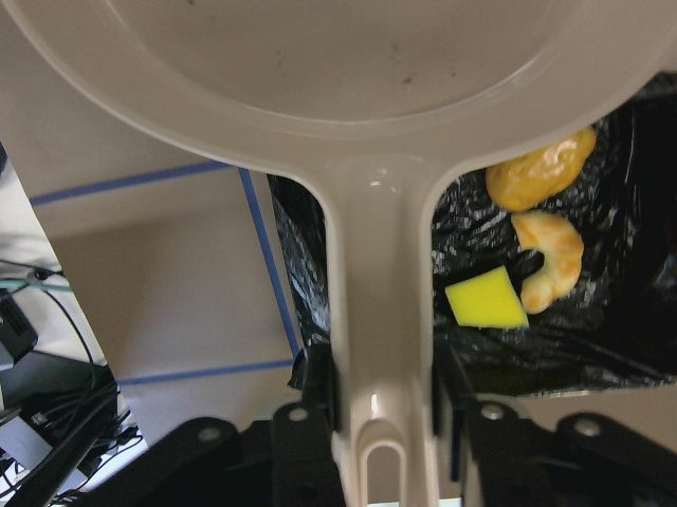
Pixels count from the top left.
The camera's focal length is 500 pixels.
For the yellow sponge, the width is 2.2 inches.
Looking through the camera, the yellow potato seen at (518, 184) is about 15.6 inches away.
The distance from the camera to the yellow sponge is 17.4 inches.
